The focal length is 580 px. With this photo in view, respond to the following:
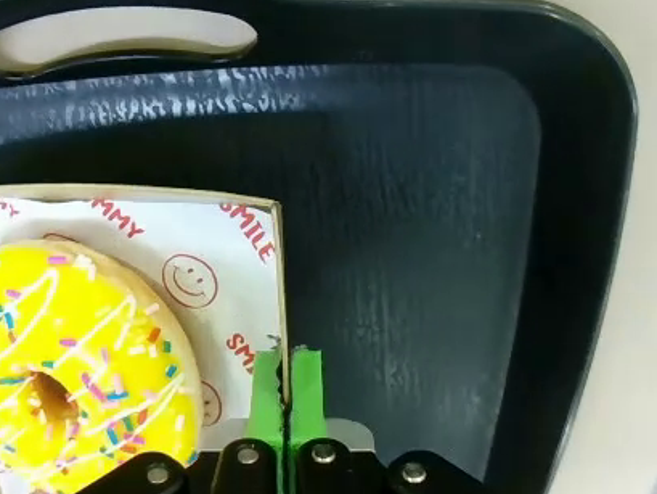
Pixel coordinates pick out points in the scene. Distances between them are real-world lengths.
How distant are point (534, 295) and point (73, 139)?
15.8 centimetres

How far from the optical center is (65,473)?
174mm

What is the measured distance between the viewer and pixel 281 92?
162 millimetres

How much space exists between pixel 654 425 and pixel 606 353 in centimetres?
6.0

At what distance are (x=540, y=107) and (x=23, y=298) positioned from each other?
0.161m

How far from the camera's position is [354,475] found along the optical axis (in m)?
0.096

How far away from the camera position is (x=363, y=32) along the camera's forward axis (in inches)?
5.63

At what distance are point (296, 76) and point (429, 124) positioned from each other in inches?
1.62

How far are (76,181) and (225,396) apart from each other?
0.083 meters

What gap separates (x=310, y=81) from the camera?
0.161 meters

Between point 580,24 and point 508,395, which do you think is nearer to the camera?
point 580,24

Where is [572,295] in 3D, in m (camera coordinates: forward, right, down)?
(0.174, 0.078, 0.016)

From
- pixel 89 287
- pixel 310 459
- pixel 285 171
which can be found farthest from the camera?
pixel 285 171

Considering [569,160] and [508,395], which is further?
[508,395]

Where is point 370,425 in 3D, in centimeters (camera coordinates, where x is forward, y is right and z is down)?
(21.6, 1.7, 6.8)

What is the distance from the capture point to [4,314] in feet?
0.505

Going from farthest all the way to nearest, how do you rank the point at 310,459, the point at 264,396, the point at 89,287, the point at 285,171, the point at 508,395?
the point at 508,395 > the point at 285,171 > the point at 89,287 > the point at 264,396 > the point at 310,459

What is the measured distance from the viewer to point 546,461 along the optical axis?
0.648ft

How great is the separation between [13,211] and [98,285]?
4.3cm

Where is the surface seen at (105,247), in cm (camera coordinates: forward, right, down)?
(16.0, -6.4, 0.0)

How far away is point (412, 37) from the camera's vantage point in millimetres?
145

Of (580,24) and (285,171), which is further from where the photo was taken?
(285,171)

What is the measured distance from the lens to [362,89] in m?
0.162
